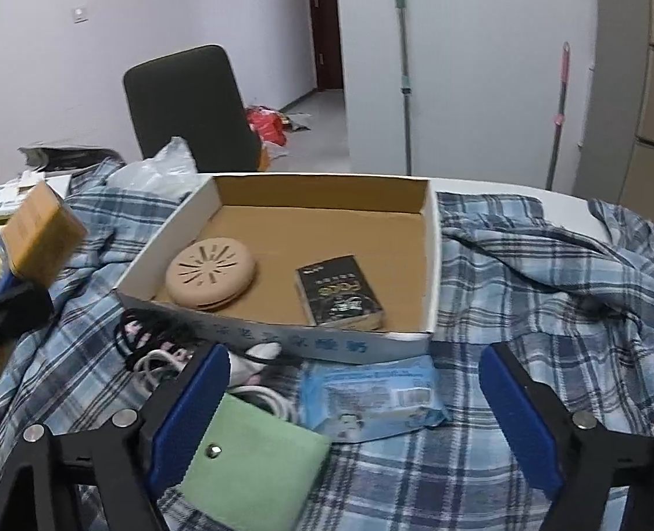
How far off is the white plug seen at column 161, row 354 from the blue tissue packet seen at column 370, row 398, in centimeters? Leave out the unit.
13.9

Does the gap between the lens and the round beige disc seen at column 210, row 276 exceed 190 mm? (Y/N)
Y

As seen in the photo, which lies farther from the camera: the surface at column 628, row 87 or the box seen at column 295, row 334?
surface at column 628, row 87

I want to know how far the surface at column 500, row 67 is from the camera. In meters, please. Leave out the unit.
1.009

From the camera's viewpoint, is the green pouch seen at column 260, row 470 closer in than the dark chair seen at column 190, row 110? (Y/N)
Y

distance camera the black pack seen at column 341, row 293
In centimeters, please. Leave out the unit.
25.1

